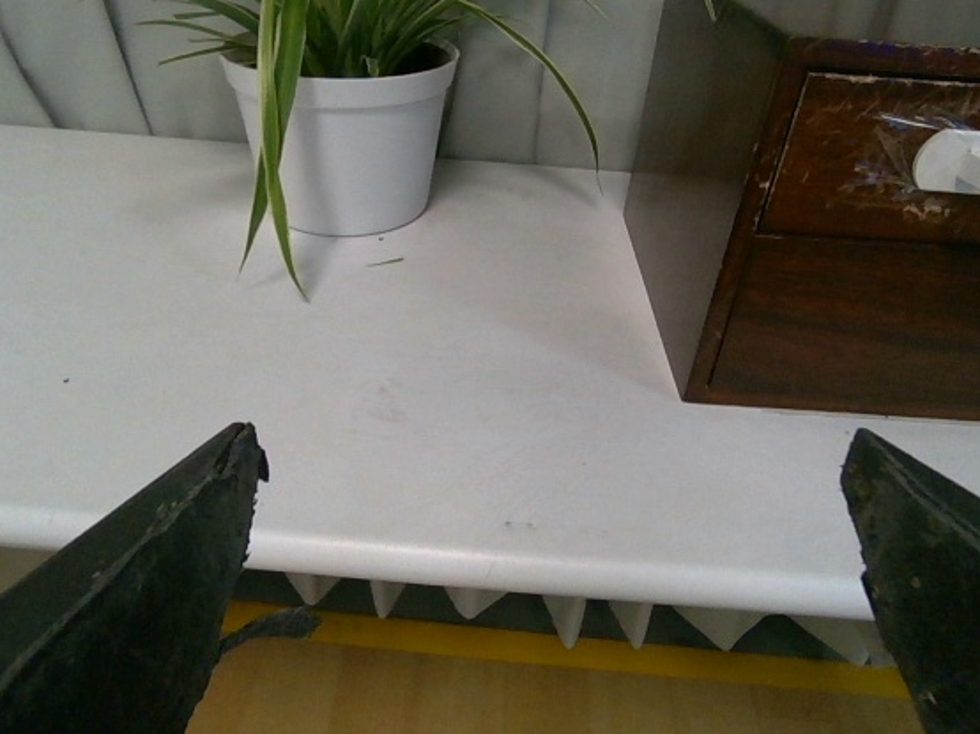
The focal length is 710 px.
Relative to the gripper, how far over to the left or right is the drawer at x=842, y=184? A rough figure will do.
Answer: 16 centimetres right
Tell me the distance from the viewpoint to the drawer at x=842, y=184. A rough figure will do.
Answer: Roughly 33 centimetres
